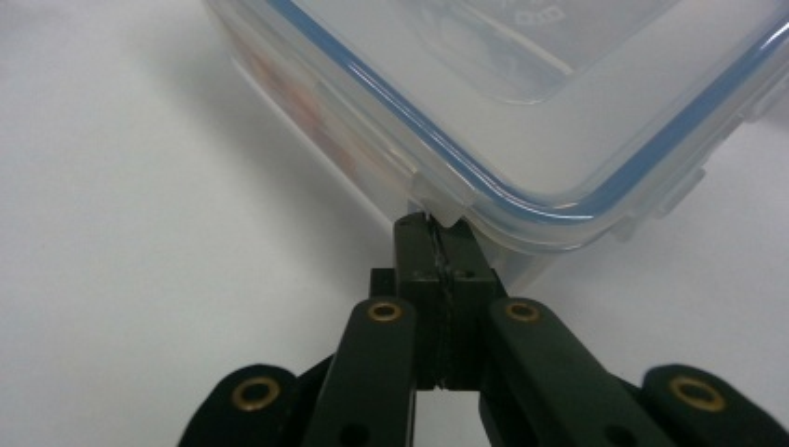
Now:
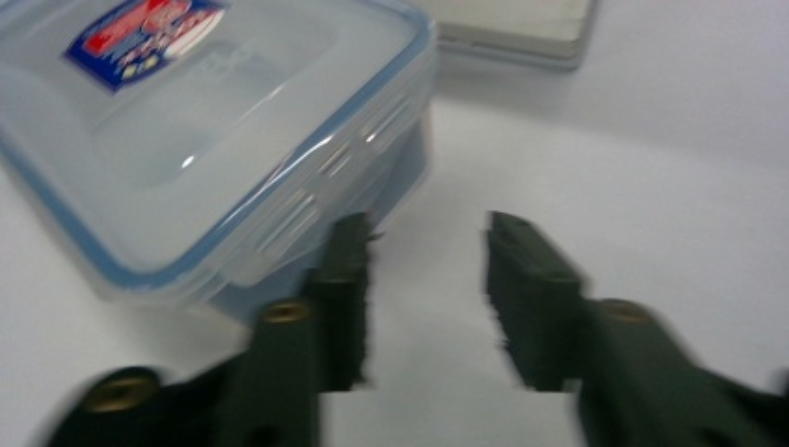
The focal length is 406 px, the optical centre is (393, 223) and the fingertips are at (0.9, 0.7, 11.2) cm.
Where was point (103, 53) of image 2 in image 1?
out of view
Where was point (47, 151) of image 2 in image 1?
[356, 32]
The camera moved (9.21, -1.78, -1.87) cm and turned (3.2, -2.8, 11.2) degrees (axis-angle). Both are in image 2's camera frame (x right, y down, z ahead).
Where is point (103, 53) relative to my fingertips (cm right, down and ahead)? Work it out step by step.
In image 1: out of view, so can't triangulate
Estimated depth ≈ 14.2 cm
Right of the camera ≈ -10.3 cm
Down from the camera ≈ -6.0 cm
Offset = (right, down, depth) − fingertips = (-10.3, -6.0, 14.2) − (0.9, 0.7, 11.2) = (-11.2, -6.7, 3.0) cm
Is that point where the fingertips would close? no
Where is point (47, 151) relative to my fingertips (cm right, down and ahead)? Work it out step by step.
In image 1: (356, 32)
Lens distortion: small
With the camera's turn undone = (356, 32) rotated by (-3.2, 2.8, -11.2) degrees = (343, 68)
Shift in x = 343 − 47 = 296 px
Pixels from centre = 343 − 393 = -50 px
Depth = (focal length × move right − pixels from centre × move ahead) ÷ shift = (406 × 9.21 − (-50) × (-1.87)) ÷ 296 = (3739.26 − 93.5) ÷ 296 = 3645.76 ÷ 296 = 12.3 cm
Right of the camera = (x − centre x) × depth ÷ focal length = (47 − 393) × 12.3 ÷ 406 = -10.5 cm
Down from the camera = (y − centre y) × depth ÷ focal length = (151 − 223) × 12.3 ÷ 406 = -2.2 cm
Offset = (right, down, depth) − fingertips = (-10.5, -2.2, 12.3) − (0.9, 0.7, 11.2) = (-11.4, -2.9, 1.1) cm
Is that point where the fingertips would close? no
